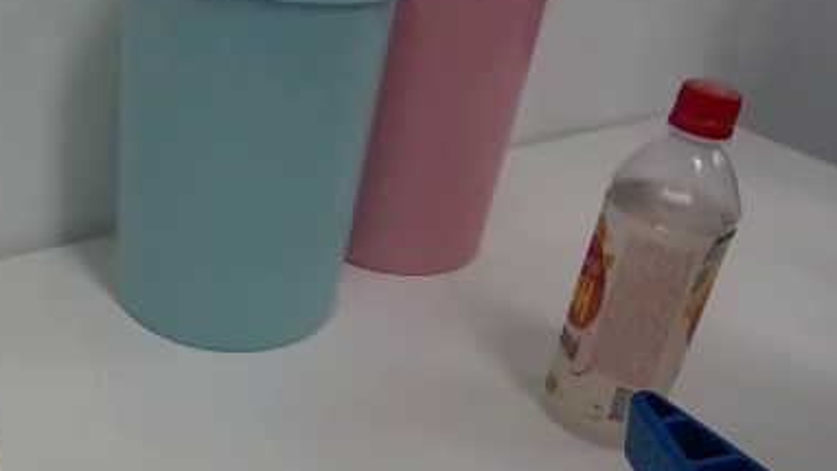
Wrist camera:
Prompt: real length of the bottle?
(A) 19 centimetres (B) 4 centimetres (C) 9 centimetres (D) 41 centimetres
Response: (A) 19 centimetres

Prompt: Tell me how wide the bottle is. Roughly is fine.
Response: 6 centimetres.

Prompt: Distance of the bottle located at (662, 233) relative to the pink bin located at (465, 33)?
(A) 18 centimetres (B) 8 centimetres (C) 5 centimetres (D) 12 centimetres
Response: (A) 18 centimetres

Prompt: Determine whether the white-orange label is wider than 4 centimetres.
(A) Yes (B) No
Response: (A) Yes

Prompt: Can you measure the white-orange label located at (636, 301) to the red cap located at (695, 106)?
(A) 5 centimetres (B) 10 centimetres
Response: (B) 10 centimetres

